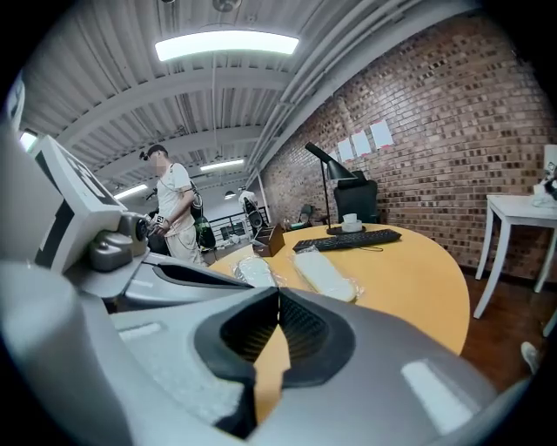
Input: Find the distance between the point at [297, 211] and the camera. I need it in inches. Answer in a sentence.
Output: In this image, the depth of the point at [297, 211] is roughly 131.5 inches.
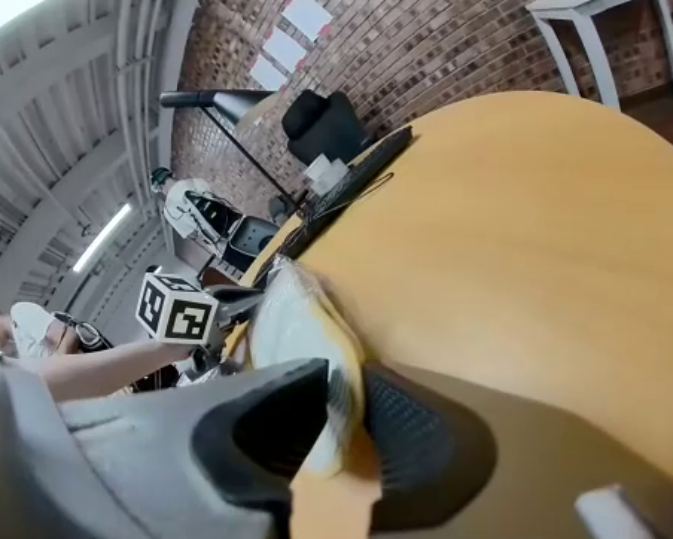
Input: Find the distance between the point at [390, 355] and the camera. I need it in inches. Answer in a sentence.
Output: In this image, the depth of the point at [390, 355] is roughly 5.6 inches.
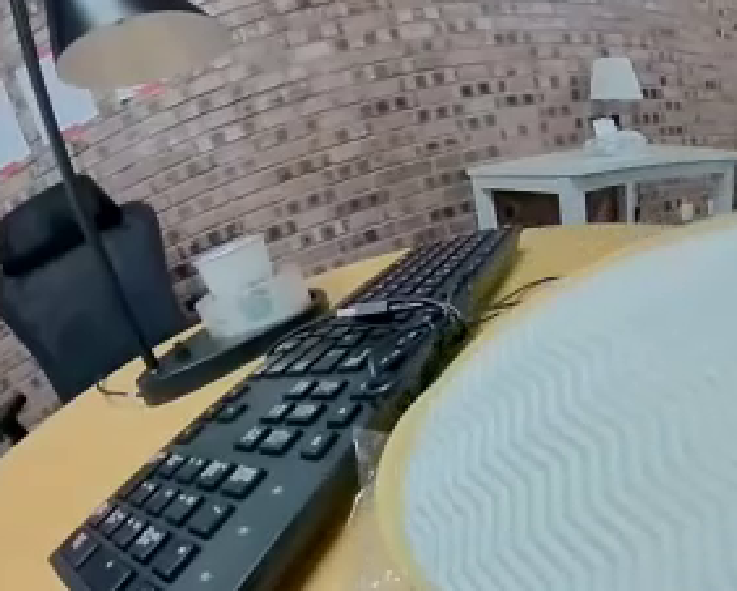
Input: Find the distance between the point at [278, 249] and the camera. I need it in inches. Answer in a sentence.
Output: In this image, the depth of the point at [278, 249] is roughly 58.6 inches.
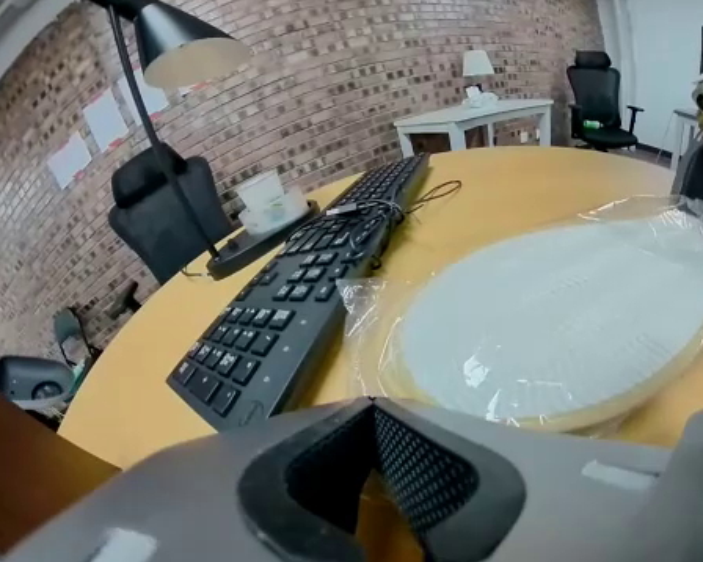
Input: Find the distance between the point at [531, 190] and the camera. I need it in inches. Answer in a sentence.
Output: In this image, the depth of the point at [531, 190] is roughly 8.7 inches.
